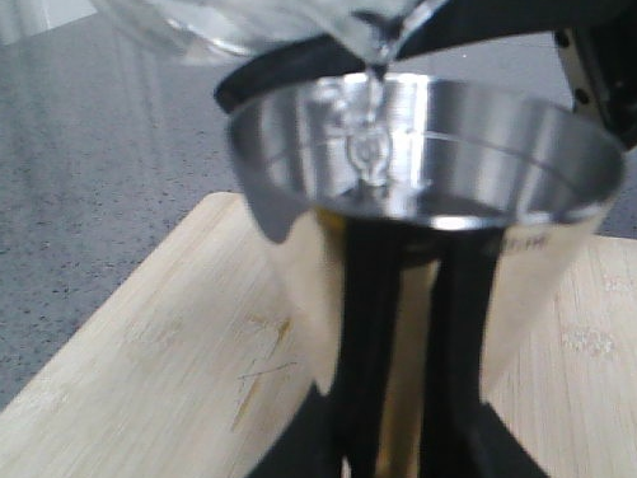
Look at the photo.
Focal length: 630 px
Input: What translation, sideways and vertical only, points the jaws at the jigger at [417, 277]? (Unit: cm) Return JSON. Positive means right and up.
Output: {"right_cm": 0.2, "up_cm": 4.4}
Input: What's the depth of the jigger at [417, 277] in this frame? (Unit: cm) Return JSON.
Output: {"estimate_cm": 6.9}
